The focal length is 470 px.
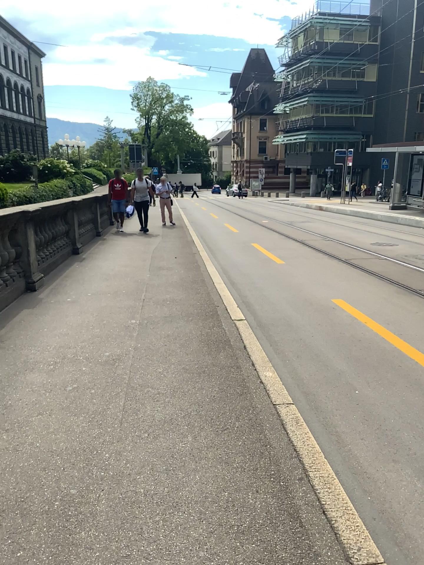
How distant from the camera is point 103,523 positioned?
6.54 ft

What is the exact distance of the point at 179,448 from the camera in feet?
8.34

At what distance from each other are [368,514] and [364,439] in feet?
2.16

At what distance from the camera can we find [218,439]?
8.65 ft

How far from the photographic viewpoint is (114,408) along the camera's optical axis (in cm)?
293

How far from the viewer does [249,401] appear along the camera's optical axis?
309 centimetres

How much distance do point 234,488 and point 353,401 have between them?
4.58 ft

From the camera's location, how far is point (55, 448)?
250cm

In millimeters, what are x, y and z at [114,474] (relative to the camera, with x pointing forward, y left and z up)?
(2303, 470, -969)

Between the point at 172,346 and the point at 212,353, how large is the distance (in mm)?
352

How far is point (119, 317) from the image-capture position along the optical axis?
183 inches

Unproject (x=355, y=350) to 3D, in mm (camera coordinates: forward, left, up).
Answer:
(4172, -1278, -661)

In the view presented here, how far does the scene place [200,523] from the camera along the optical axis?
2008 mm

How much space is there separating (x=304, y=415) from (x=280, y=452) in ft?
2.06

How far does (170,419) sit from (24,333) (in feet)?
6.67

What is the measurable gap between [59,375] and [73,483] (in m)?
1.24

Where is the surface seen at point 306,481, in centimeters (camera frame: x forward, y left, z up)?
(229, -46, -99)

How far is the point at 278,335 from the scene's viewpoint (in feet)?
14.8
